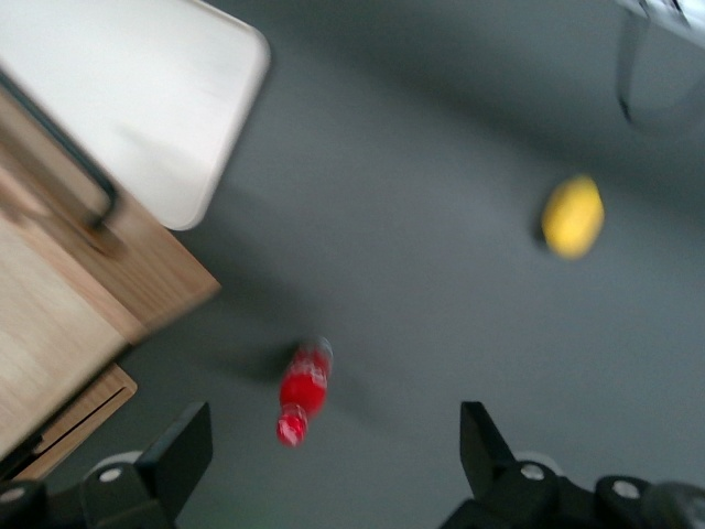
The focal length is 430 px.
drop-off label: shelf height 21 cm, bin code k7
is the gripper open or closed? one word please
open

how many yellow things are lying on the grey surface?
just one

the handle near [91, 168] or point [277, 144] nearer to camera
the handle near [91, 168]

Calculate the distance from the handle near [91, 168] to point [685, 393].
763 millimetres

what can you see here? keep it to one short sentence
there's a red bottle, a yellow oval object, a white tray, a wooden piece with a dark handle, and black gripper fingers on a grey surface.

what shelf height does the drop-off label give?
21 cm

